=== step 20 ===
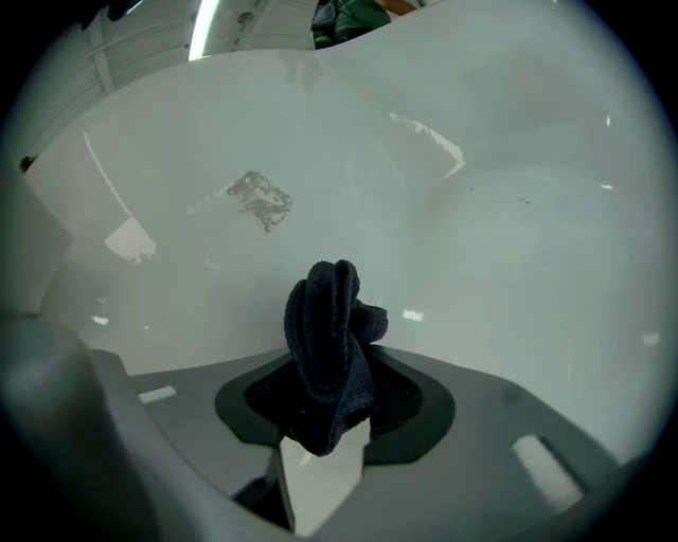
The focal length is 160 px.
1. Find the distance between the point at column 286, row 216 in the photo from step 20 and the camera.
6.1 inches
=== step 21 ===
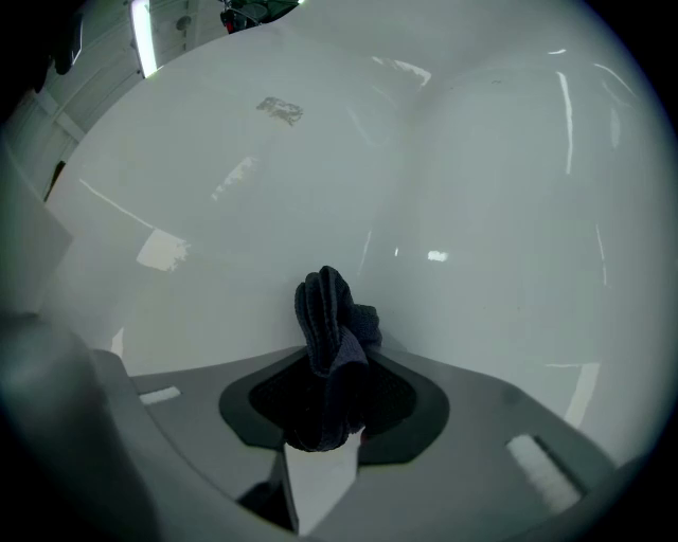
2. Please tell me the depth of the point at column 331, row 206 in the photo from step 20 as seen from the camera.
7.4 inches
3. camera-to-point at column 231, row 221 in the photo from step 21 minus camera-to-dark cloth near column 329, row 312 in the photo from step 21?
1.2 inches
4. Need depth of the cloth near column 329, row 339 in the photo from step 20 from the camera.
3.2 inches
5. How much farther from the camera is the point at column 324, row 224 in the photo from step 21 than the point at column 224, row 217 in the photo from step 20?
1.9 inches
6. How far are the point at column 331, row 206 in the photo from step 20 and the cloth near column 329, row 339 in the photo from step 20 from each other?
6.1 inches
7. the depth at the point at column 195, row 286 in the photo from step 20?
4.1 inches
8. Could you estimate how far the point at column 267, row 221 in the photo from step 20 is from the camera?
5.7 inches
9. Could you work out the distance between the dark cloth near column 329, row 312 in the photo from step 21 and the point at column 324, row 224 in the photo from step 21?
4.0 inches
